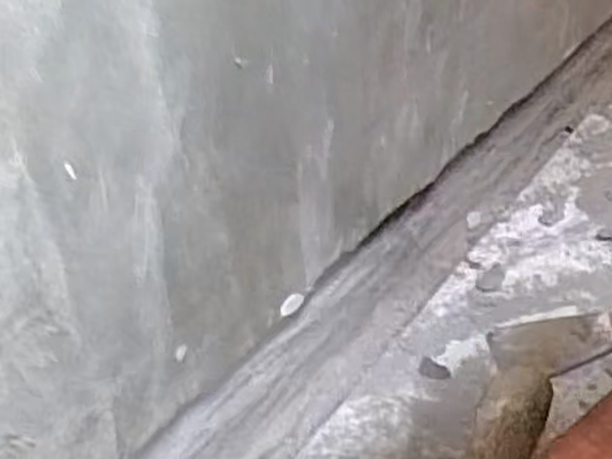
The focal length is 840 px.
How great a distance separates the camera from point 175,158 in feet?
1.06

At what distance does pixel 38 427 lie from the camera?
12.64 inches

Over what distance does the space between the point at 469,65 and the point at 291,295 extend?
7.36 inches

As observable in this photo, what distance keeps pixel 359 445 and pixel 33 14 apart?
12.65 inches

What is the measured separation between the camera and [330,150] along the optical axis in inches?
16.05

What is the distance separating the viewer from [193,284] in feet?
1.19

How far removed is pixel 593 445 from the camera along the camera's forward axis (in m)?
0.28

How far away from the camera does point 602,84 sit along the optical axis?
30.82 inches

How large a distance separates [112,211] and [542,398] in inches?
7.84

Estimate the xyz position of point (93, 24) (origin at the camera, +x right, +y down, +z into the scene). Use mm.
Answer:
(-62, -62, 265)

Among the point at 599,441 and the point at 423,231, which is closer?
the point at 599,441

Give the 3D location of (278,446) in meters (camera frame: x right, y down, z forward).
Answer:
(-0.013, 0.122, 0.493)

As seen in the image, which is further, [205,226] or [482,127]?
[482,127]

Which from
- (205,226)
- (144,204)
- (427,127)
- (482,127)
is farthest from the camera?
(482,127)

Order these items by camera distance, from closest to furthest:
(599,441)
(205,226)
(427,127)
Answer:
(599,441) < (205,226) < (427,127)

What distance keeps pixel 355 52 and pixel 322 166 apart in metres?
0.06

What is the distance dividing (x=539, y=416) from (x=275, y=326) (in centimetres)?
13.9

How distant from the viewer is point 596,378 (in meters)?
0.51

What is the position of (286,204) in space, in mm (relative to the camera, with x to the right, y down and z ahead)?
(-8, -12, 391)

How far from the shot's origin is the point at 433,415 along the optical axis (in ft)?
1.65

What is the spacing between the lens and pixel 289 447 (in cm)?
49.7

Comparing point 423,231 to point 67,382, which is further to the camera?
point 423,231

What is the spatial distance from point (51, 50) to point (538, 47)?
0.42m
